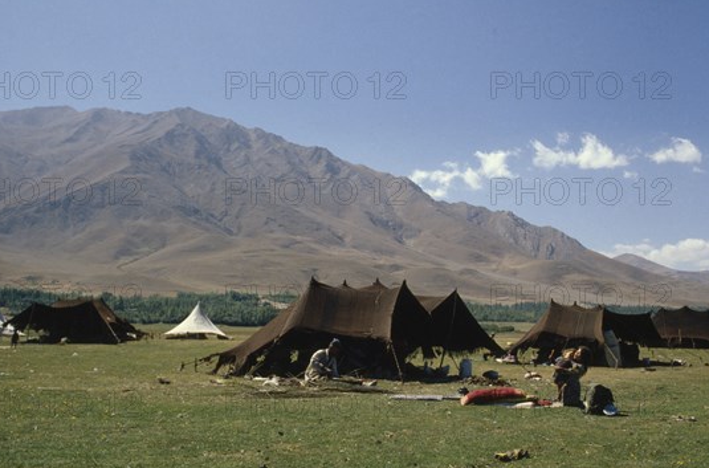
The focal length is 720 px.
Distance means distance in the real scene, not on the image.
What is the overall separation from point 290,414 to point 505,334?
2121 inches

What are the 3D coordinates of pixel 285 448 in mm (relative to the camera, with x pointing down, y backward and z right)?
(3783, -12703, -1214)

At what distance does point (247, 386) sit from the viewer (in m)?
22.3

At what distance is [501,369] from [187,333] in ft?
93.6

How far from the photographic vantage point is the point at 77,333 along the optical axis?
4619 centimetres

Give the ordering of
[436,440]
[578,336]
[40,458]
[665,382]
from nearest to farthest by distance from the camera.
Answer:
[40,458] < [436,440] < [665,382] < [578,336]

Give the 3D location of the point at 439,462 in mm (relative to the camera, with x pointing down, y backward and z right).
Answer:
(3751, -11864, 1395)

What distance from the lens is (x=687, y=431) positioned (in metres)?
15.3

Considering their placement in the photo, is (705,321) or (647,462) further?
(705,321)

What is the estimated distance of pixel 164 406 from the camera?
17.6 metres

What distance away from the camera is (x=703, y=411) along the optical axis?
18.5m

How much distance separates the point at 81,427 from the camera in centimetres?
1441

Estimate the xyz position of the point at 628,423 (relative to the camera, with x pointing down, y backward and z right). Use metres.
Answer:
(4.31, -16.37, 6.23)

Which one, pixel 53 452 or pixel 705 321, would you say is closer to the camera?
pixel 53 452

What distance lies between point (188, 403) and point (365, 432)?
584 centimetres

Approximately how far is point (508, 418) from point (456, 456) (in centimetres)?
484

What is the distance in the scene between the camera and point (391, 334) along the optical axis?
26.2 meters

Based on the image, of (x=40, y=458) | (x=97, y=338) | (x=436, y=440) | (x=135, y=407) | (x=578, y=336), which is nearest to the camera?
(x=40, y=458)

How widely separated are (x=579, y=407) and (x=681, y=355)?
26577mm

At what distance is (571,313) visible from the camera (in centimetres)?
3692

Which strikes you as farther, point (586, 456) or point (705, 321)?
point (705, 321)

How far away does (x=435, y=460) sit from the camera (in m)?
12.0

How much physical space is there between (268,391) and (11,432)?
8095 mm
